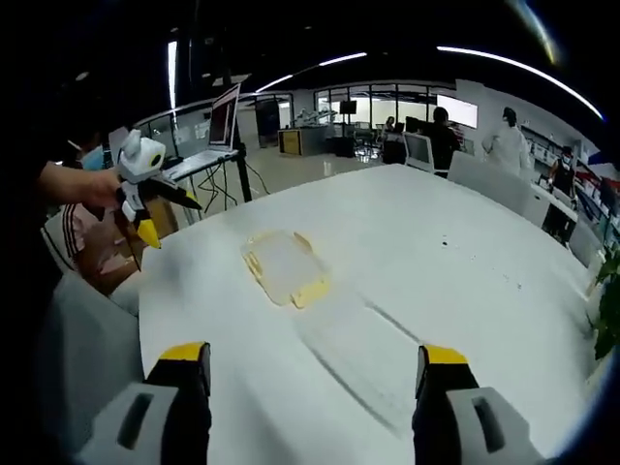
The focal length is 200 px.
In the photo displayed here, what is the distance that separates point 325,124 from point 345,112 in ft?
3.21

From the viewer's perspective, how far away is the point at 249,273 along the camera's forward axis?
34.2cm

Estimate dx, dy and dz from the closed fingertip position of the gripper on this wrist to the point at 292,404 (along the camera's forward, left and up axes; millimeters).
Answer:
(42, 31, -111)

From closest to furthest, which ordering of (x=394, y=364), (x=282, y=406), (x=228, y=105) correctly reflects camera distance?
(x=282, y=406) < (x=394, y=364) < (x=228, y=105)

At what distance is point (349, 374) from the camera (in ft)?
0.65

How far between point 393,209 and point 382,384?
1.464 feet

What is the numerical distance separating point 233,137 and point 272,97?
6203 millimetres

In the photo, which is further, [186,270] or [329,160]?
[329,160]

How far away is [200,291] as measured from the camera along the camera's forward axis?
308 mm

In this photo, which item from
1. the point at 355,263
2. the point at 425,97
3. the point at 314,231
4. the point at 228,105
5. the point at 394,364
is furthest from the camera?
the point at 425,97

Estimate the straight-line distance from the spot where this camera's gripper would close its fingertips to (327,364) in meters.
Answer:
0.11

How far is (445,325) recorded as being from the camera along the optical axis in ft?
0.75

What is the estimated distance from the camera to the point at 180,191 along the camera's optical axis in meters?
0.33

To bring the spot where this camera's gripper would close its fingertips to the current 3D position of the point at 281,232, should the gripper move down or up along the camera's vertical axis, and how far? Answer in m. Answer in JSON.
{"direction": "up", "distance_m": 0.091}

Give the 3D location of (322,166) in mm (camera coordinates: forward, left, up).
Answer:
(3783, -219, 1617)

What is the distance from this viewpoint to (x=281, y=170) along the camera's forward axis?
364.5 centimetres

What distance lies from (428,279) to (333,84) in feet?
21.76

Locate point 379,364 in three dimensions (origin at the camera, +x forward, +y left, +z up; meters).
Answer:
(0.201, -0.080, -0.137)

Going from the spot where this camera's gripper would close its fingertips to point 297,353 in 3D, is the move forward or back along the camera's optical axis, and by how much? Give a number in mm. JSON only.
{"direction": "forward", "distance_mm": 95}

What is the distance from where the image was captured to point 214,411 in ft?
0.51

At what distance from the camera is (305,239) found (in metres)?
0.37

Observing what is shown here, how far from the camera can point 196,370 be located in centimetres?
7.0

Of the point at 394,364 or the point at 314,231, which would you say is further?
the point at 314,231

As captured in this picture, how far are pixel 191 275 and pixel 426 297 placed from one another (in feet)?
1.36

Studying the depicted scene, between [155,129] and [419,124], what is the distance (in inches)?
275.93

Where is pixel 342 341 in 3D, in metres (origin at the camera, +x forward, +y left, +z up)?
(0.233, -0.039, -0.116)

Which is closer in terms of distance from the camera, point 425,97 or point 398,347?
point 398,347
